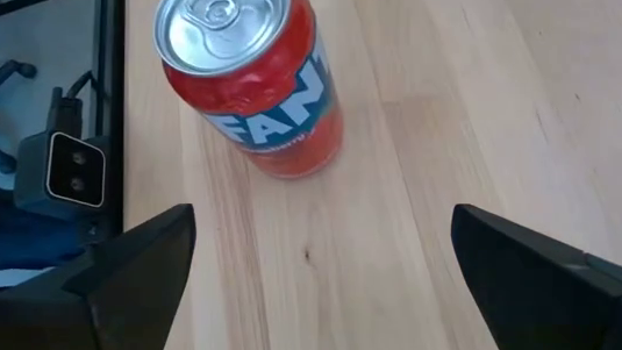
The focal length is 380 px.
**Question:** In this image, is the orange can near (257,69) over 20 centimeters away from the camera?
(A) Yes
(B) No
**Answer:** B

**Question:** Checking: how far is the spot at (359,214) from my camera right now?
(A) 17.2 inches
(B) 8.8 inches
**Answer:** B

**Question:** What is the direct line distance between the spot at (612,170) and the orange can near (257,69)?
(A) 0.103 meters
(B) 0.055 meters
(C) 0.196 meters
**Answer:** C

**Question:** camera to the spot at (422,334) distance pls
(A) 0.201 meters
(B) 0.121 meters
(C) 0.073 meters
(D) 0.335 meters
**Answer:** A

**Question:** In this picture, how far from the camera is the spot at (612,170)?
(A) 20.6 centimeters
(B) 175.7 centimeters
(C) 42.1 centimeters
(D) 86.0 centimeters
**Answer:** A

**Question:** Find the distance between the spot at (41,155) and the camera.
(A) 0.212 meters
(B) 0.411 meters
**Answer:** A

